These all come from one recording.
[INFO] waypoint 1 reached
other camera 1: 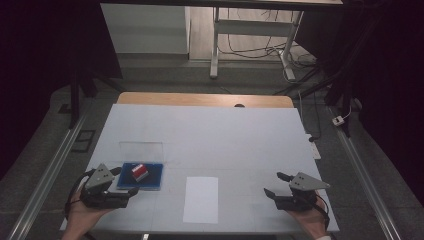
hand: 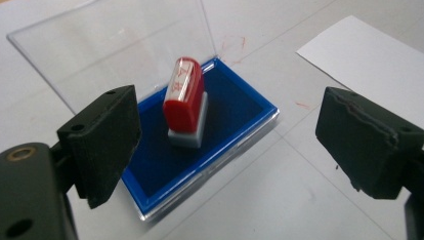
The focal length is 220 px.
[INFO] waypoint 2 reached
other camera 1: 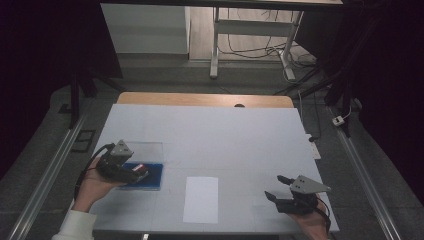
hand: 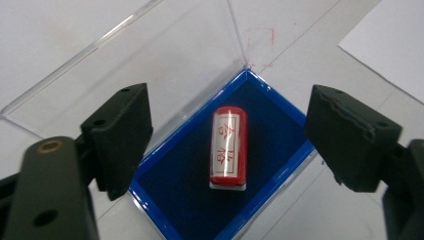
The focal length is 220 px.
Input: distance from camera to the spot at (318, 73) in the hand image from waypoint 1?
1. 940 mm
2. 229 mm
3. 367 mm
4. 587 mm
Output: 2
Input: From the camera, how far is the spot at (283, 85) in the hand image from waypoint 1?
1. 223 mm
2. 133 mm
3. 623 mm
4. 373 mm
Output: 1
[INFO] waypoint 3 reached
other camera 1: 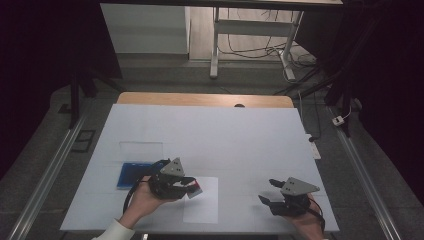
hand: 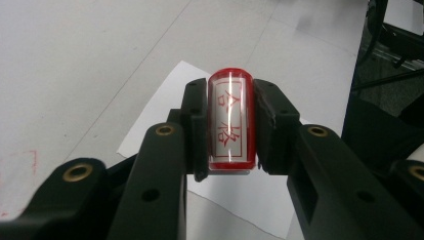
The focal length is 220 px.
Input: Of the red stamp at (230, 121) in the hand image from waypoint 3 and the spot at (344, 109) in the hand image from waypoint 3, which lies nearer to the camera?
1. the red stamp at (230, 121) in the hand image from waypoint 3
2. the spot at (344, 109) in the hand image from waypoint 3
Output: 1
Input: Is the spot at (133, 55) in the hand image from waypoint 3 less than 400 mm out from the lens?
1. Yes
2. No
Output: 1
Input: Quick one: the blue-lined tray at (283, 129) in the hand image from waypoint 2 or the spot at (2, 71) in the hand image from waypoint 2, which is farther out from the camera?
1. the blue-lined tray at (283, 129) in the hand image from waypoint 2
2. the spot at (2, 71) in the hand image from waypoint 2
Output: 2
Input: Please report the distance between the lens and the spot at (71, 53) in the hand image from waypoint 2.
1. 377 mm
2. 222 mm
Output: 2
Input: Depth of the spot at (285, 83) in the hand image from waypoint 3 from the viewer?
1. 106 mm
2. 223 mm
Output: 2
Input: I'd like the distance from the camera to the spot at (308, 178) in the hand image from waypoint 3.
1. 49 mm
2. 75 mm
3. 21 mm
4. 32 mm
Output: 2
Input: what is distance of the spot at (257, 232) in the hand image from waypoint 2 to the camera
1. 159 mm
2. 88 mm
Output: 1
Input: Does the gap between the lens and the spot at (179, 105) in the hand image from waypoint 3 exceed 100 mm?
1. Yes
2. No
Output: 1
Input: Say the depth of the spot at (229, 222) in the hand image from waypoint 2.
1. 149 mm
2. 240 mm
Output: 1
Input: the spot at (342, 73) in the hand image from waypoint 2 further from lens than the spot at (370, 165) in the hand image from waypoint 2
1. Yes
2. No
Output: 1
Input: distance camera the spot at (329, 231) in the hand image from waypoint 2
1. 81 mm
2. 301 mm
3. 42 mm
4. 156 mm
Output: 4
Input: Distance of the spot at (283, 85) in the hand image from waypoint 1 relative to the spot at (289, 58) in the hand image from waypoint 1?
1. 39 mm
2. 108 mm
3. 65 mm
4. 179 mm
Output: 1
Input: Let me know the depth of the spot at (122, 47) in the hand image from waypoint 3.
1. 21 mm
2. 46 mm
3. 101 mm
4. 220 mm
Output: 4
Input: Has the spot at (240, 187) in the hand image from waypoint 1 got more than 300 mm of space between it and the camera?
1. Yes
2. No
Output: 2
